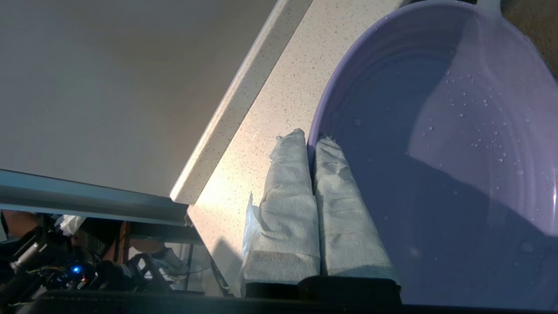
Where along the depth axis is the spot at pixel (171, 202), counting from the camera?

Its depth is about 48.6 cm.

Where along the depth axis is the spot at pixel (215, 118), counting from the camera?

Its depth is about 44.7 cm.

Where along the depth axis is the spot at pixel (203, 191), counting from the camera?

Its depth is about 47.8 cm.

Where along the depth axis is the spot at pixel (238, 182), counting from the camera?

Its depth is about 43.2 cm.

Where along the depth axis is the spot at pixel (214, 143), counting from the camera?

Its depth is about 45.7 cm.

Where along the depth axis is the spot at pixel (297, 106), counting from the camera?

Its depth is about 39.2 cm.

